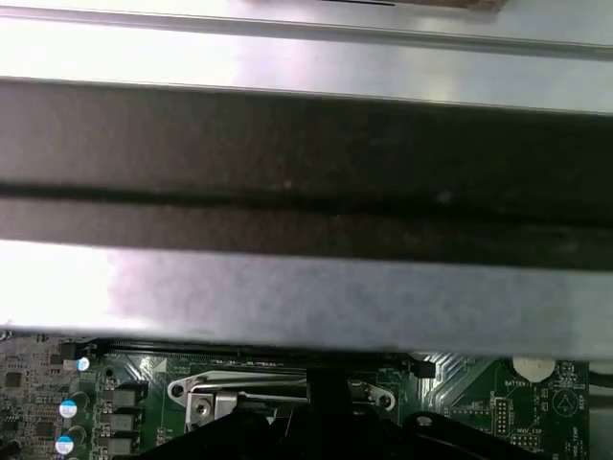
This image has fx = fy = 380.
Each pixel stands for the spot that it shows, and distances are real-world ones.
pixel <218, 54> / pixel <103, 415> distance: 189 millimeters
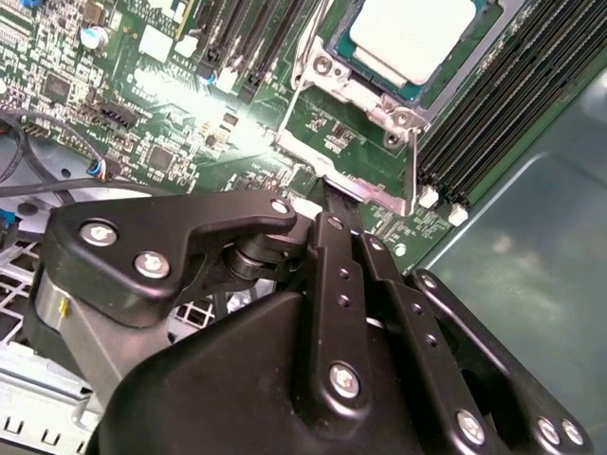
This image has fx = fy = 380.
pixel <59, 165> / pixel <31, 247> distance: 51 millimeters
